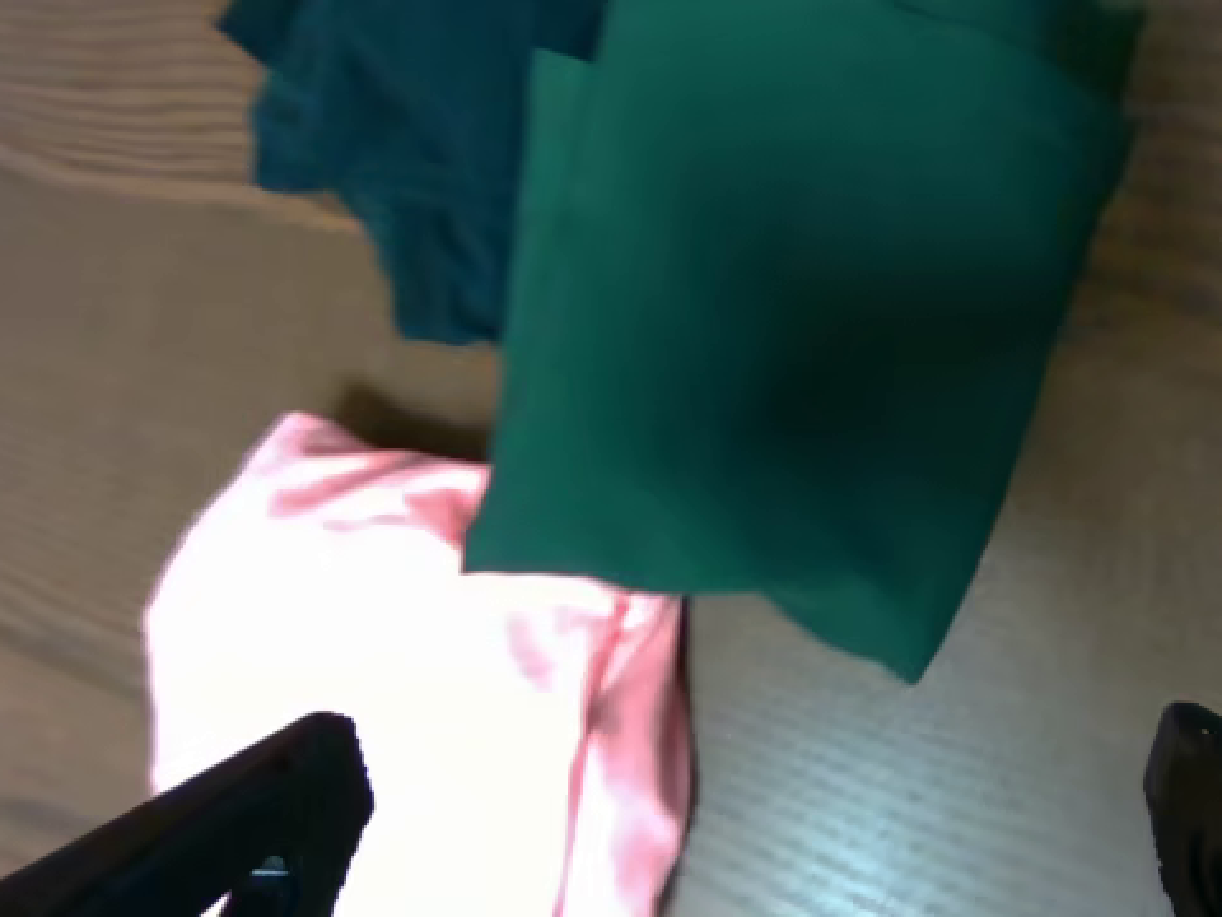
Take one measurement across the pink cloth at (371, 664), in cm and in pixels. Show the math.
Actual span ≈ 16.3 cm
Edge pixels: (146, 664), (681, 664)
Apparent span = 681 − 146 = 535 px
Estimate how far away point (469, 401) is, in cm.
28.2
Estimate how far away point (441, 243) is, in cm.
26.0
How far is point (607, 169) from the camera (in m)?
0.178
